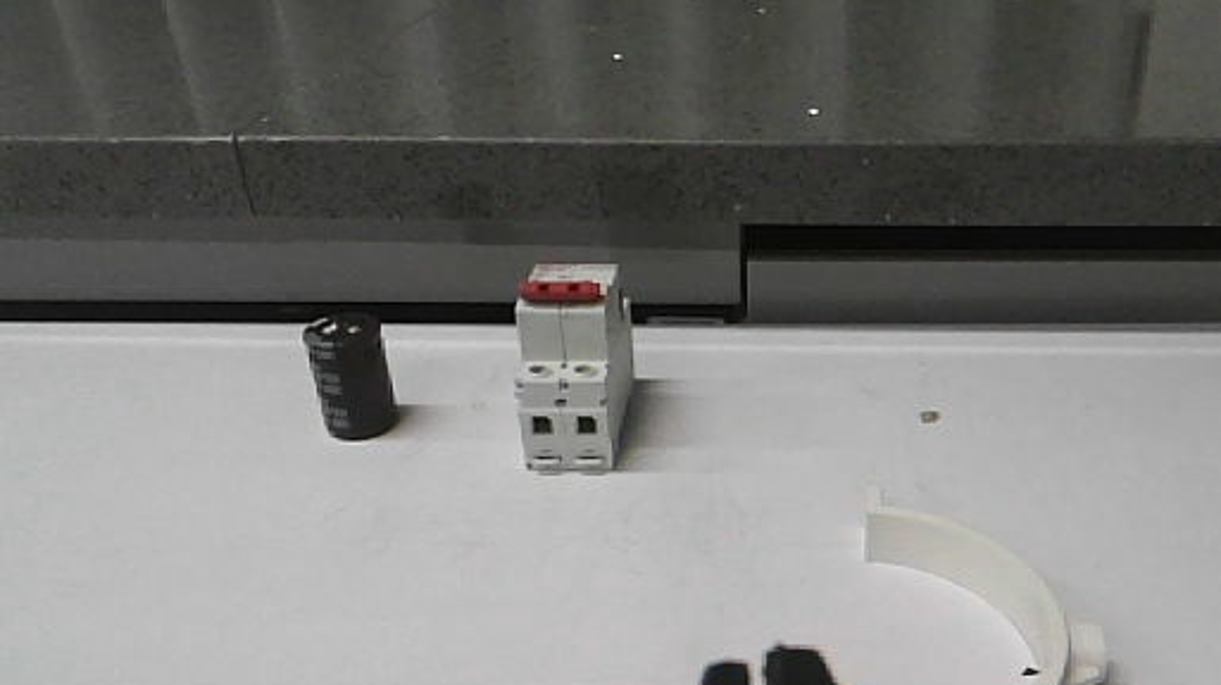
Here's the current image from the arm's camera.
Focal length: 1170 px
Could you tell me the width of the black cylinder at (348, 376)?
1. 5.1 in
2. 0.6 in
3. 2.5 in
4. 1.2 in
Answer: 4
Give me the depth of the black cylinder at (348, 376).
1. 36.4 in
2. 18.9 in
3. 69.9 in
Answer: 2
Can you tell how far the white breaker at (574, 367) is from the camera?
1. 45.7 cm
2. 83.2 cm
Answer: 1
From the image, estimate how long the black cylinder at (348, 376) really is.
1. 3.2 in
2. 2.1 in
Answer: 2
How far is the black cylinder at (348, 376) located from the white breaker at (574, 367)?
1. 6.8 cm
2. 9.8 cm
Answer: 2
